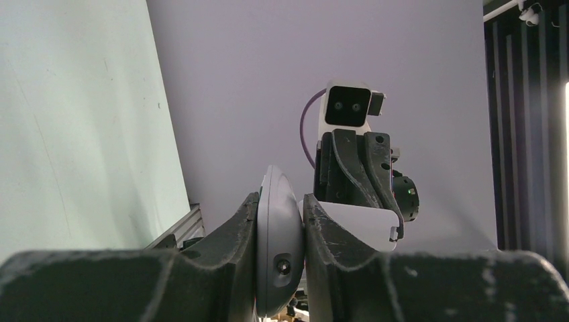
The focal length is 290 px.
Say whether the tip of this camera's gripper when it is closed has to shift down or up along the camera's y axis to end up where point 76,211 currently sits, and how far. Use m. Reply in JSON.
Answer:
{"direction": "down", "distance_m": 0.060}

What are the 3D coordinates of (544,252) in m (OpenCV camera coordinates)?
(1.815, 0.642, 2.013)

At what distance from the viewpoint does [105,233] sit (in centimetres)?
50.4

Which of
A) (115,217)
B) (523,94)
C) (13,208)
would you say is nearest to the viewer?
(13,208)

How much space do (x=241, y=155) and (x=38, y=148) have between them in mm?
537

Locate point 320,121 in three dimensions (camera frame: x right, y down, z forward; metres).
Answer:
(0.035, -0.041, 0.301)

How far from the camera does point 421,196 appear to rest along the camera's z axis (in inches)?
34.71

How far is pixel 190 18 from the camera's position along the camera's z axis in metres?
0.852

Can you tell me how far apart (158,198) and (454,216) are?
0.857 m

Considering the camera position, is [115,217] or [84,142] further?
[115,217]

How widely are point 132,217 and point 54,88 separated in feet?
0.894

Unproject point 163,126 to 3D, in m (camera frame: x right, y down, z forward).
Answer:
(-0.336, -0.095, 0.783)

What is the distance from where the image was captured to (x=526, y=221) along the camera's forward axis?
211.3 centimetres

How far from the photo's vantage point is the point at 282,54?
854 mm

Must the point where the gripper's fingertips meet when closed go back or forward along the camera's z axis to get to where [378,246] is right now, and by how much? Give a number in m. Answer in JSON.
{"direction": "forward", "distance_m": 0.019}

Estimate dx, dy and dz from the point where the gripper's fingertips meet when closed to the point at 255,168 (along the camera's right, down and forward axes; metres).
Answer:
(-0.094, 0.004, 0.752)

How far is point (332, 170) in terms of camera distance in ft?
0.850

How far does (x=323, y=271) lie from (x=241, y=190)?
2.809 ft

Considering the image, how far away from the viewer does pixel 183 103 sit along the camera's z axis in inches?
34.69

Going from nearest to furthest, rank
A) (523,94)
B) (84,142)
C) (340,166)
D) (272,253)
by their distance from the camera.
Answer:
1. (272,253)
2. (340,166)
3. (84,142)
4. (523,94)

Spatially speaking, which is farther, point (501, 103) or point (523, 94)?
point (501, 103)

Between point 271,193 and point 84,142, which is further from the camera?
point 84,142

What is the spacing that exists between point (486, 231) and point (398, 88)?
0.523 meters

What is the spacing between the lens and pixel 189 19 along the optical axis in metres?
0.852

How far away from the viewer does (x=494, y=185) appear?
2.857ft

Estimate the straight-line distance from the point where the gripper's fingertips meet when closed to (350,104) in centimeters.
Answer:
17.1

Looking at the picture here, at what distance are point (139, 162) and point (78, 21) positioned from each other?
11.41 inches
